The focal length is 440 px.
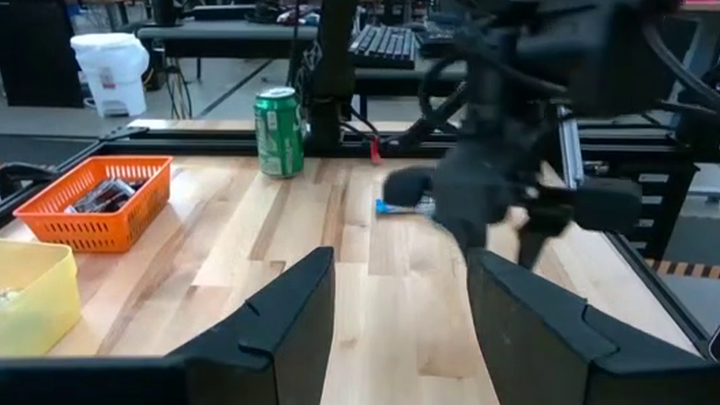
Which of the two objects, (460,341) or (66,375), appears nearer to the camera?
(66,375)

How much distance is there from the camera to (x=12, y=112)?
12.384ft

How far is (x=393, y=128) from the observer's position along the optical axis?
79.8 cm

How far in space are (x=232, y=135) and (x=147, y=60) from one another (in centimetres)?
318.8

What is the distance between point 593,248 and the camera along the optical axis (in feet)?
1.605

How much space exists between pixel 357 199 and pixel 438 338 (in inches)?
10.07

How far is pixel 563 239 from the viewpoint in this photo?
1.660 ft

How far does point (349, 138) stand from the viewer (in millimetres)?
740

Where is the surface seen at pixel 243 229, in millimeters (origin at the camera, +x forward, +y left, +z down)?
(529, 139, 32)

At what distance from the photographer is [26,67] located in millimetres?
3630

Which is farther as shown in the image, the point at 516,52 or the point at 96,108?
the point at 96,108

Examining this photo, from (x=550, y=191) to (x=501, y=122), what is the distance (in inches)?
2.44

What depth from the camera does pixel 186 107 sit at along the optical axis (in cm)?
125.5

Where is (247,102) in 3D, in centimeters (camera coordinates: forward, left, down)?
(357.7, 91.5, -81.2)

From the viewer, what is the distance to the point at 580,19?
239 millimetres

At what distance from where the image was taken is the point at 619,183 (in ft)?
0.976

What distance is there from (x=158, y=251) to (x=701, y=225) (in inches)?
97.67

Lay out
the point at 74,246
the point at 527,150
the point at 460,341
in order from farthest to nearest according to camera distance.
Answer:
the point at 74,246 → the point at 460,341 → the point at 527,150

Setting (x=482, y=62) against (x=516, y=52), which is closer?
(x=516, y=52)

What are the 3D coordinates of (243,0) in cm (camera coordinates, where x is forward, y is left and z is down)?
(131.2, 35.2, -60.9)

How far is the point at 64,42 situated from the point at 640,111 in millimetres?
4350

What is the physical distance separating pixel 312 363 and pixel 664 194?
2.653 ft

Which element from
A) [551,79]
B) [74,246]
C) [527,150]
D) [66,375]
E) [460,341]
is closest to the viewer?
[66,375]
